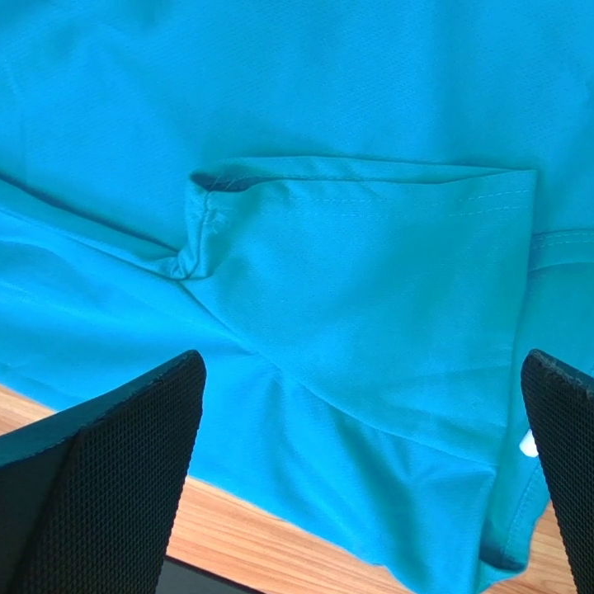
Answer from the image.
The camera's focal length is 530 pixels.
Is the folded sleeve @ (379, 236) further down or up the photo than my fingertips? up
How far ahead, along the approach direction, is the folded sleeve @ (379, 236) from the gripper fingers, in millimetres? 88 millimetres
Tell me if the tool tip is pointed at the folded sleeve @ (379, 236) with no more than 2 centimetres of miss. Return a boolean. false
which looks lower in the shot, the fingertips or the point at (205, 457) the point at (205, 457)
